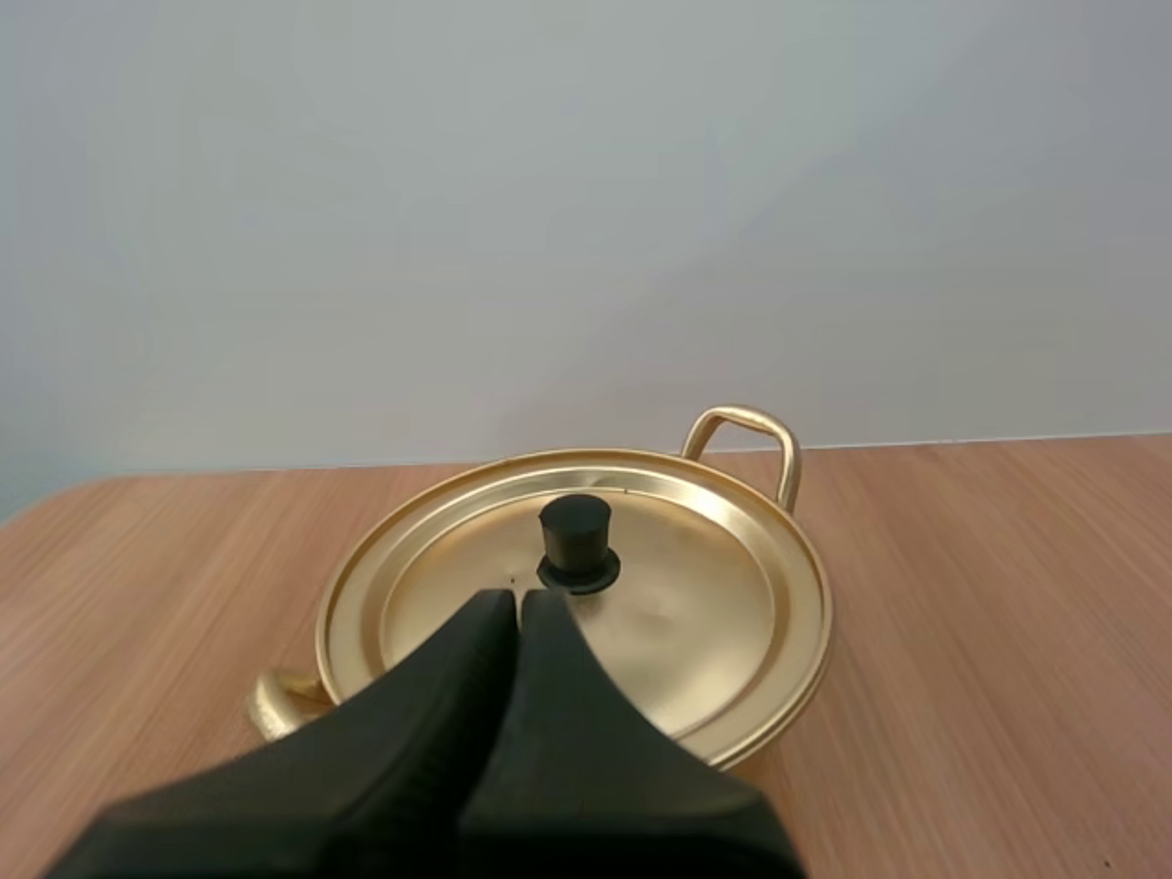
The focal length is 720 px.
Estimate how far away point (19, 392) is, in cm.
42.7
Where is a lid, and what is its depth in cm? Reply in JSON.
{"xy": [693, 577], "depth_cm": 24.2}
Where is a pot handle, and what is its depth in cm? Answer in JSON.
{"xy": [755, 420], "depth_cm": 28.4}
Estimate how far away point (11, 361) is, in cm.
41.8
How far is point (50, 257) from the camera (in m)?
0.386
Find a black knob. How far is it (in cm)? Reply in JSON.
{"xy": [579, 563], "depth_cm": 22.3}
